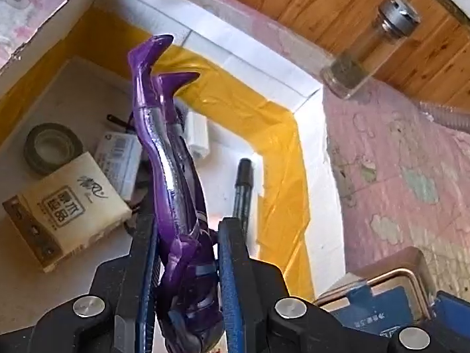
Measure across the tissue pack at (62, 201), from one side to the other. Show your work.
Actual span ≈ 5.6 cm
Edges: (46, 176), (90, 245)
Span in pixels = sqrt((90 - 46)^2 + (245 - 176)^2) = 82 px
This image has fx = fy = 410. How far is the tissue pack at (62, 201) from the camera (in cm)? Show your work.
Depth = focal length * actual span / span in pixels = 410 * 5.6 / 82 = 28.0 cm
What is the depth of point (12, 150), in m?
0.301
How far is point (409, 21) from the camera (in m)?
0.533
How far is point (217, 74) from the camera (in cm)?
37.3
